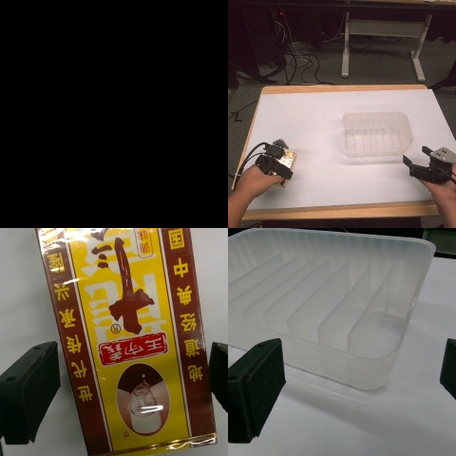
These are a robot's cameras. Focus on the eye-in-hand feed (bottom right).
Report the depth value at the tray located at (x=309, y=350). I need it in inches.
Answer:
Around 6.8 in.
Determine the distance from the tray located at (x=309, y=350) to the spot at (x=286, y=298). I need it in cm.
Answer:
About 6.1 cm.
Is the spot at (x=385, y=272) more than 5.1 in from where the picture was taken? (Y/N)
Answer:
Y
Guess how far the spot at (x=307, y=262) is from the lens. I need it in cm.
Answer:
The camera is 25.2 cm from the spot at (x=307, y=262).
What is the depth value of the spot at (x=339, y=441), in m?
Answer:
Depth: 0.160 m.
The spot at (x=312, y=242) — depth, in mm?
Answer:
Depth: 255 mm.
